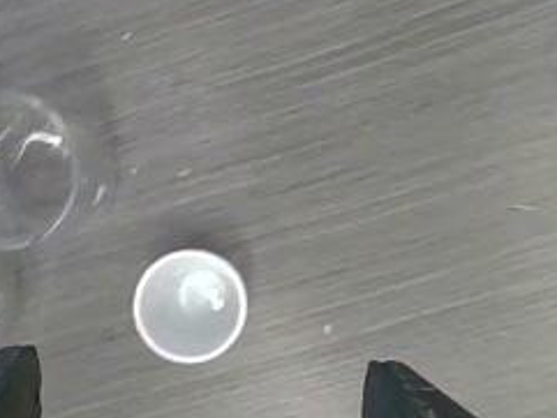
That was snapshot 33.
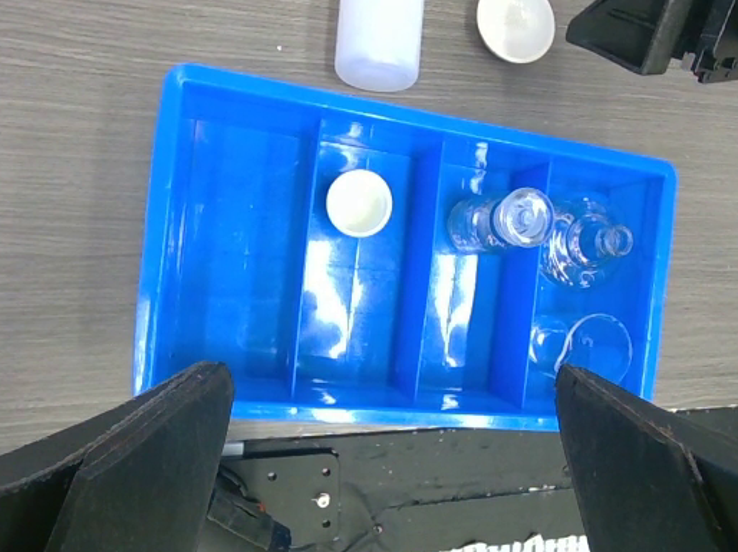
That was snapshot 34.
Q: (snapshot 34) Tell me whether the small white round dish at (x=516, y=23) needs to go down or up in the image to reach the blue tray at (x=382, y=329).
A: down
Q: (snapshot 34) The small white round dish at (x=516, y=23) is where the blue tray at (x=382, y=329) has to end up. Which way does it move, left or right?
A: right
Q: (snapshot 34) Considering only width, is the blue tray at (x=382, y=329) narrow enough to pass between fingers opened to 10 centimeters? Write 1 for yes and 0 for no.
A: 0
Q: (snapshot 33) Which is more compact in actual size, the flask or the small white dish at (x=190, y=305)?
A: the small white dish
